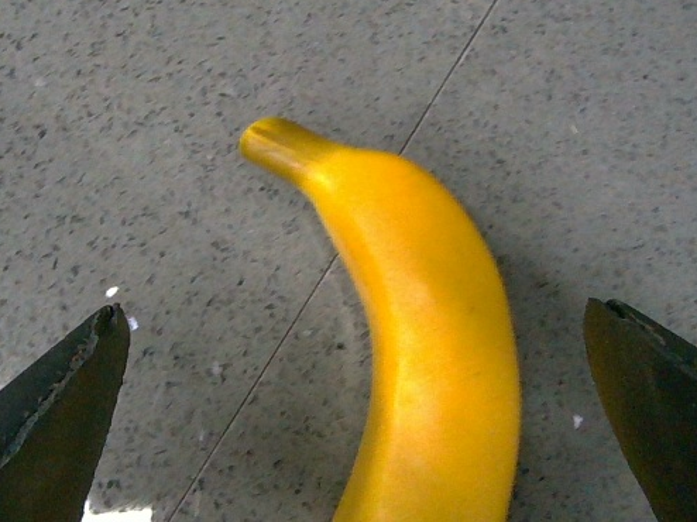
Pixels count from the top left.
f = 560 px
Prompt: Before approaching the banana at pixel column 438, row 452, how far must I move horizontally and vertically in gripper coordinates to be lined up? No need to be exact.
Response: right 0.03 meters / down 0.05 meters

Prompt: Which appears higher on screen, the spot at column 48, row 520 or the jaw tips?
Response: the jaw tips

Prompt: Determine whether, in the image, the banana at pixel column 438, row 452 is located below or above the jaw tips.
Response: below

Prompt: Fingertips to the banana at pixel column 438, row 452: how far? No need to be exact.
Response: 0.05 meters

